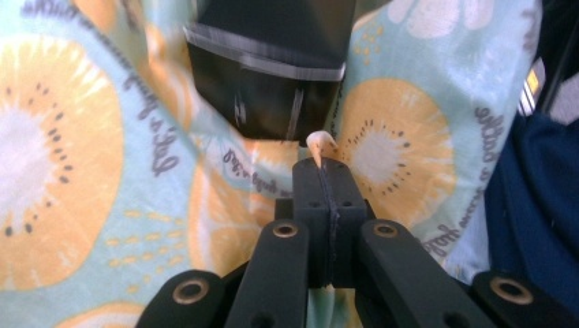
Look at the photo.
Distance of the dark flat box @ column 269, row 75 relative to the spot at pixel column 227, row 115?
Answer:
27 millimeters
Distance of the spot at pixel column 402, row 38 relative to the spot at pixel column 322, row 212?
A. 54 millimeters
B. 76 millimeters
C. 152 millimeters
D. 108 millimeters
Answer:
B
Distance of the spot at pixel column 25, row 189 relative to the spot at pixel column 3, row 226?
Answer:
11 millimeters
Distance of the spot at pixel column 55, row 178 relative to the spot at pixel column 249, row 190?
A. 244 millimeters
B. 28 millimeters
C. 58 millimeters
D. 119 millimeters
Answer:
C
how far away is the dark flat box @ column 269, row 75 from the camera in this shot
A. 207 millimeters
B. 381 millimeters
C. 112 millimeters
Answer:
C
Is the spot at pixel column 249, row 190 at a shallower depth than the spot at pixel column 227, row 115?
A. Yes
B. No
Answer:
A
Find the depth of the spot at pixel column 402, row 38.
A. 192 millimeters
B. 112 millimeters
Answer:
B
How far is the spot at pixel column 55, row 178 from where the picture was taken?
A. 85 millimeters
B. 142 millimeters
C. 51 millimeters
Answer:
A
